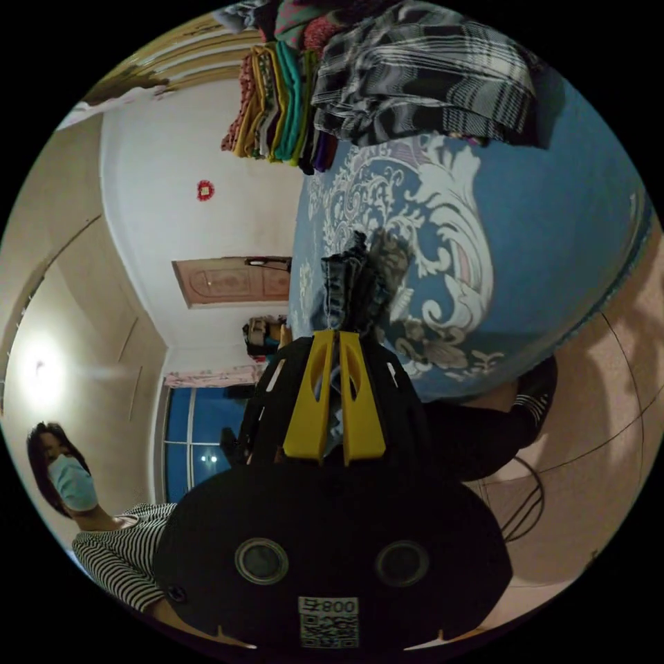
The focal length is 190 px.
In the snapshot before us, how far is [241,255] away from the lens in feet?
8.840

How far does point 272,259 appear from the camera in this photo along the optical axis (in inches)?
115.01

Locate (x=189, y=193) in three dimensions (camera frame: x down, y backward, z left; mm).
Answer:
(-1891, -1700, 1905)

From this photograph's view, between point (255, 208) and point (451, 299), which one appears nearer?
point (451, 299)

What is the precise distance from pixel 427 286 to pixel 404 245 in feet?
0.186

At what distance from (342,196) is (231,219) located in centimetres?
272.2

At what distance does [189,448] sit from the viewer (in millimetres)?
2870

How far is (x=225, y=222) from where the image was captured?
2209 mm

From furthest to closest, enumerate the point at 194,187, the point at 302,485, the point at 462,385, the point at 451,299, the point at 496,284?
the point at 194,187
the point at 462,385
the point at 451,299
the point at 496,284
the point at 302,485

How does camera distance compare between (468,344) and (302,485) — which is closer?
(302,485)

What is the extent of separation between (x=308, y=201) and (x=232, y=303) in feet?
10.589

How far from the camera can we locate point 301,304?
3.127ft

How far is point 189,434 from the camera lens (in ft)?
9.991

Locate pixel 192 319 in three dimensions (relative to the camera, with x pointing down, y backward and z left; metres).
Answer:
(-0.351, -3.293, 2.847)

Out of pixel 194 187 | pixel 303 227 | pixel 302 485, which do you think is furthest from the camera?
pixel 194 187

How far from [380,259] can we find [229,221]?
293.9 centimetres

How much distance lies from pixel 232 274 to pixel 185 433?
331.8 cm

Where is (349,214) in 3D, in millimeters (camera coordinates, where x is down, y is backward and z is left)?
(-227, -319, -28)

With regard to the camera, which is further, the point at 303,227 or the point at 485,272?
the point at 303,227

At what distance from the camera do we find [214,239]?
2.338m

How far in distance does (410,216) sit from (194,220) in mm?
3136

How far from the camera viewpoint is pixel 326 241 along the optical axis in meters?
0.481

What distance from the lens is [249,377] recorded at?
3840 millimetres
